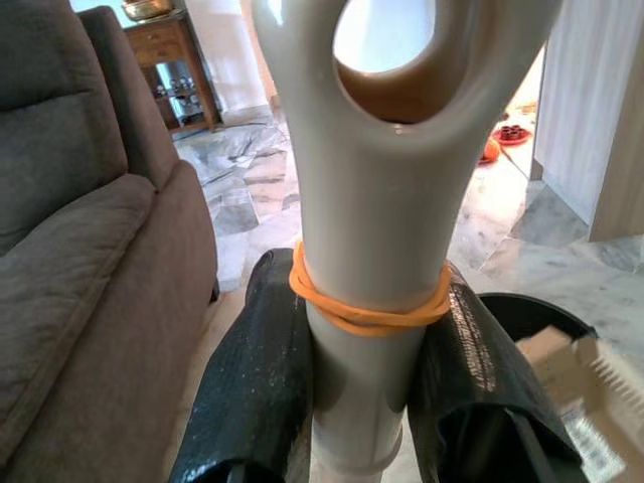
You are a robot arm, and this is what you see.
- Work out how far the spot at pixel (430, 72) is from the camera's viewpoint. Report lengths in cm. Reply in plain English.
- From the viewpoint of this photo, the spot at pixel (430, 72) is 7.2 cm away.
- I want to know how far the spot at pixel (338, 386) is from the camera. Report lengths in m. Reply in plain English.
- From where the picture was taken, the spot at pixel (338, 386) is about 0.072 m away.
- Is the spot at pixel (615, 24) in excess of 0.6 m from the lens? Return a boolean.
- True
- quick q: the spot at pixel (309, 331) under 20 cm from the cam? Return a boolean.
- True
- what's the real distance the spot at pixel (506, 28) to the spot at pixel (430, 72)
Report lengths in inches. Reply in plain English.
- The distance of the spot at pixel (506, 28) from the spot at pixel (430, 72) is about 0.5 in.
